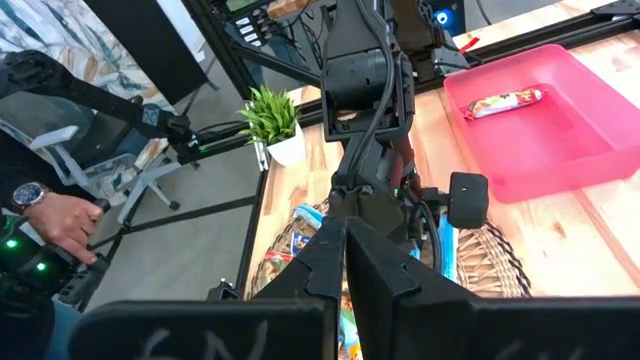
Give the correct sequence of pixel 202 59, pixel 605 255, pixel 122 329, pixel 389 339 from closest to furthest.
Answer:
1. pixel 122 329
2. pixel 389 339
3. pixel 605 255
4. pixel 202 59

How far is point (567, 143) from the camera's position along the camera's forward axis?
1.542 ft

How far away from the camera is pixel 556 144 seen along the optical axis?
475 mm

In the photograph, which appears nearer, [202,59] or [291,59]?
[291,59]

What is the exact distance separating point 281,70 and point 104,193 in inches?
88.44

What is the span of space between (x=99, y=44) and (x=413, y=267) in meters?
3.065

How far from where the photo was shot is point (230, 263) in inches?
64.47

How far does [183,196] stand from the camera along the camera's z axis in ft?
7.205

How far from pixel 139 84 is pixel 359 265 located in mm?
3121

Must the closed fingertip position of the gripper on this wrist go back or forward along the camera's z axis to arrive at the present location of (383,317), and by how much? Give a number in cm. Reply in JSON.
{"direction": "back", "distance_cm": 4.1}

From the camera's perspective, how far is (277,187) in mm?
648

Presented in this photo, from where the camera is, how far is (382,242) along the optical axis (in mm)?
84

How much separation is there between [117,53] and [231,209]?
1720 mm

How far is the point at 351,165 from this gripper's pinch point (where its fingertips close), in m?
0.155

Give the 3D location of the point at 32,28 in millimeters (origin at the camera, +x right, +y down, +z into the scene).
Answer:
(-1801, -941, 2036)

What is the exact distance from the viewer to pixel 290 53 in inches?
69.47

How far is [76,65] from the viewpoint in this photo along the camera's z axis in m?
2.246

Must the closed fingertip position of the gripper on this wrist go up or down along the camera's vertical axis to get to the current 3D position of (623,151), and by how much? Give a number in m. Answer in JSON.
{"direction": "up", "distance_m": 0.049}

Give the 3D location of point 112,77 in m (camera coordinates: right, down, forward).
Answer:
(-1.513, -0.738, 2.375)

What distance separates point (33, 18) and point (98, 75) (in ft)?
1.498

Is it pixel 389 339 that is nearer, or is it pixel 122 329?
pixel 122 329

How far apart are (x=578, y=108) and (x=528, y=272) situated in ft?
0.965

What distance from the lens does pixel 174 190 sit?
2287 mm

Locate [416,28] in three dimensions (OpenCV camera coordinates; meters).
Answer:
(0.174, -0.263, 0.570)

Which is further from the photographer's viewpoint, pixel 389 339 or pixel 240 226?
pixel 240 226

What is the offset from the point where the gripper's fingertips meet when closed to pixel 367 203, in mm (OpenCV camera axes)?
(31, 3, 163)

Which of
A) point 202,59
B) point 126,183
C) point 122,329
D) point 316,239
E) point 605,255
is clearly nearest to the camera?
point 122,329
